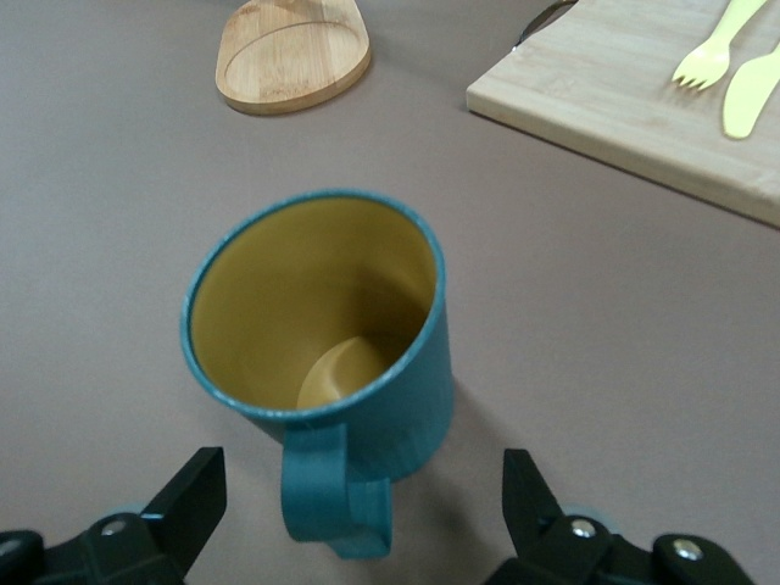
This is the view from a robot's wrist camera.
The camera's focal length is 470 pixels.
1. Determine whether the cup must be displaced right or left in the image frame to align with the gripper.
right
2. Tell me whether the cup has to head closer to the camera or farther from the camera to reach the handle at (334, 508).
closer
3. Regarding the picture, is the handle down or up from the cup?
down
